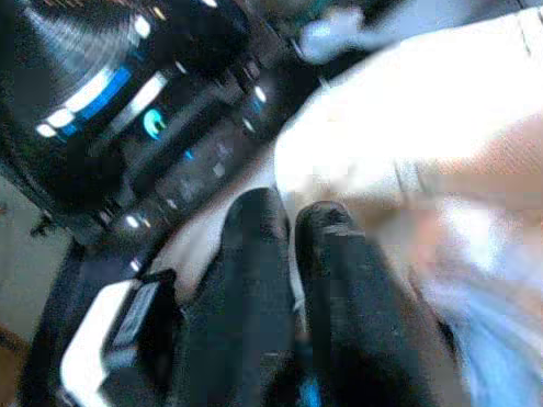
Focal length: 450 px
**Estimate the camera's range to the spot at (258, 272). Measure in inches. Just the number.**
2.6

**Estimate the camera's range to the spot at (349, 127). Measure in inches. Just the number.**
4.3

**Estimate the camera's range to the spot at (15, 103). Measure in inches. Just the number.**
25.6

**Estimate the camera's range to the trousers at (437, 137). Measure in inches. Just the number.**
4.0

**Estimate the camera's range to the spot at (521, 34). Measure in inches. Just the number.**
4.0

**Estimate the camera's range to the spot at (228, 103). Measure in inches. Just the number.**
26.0

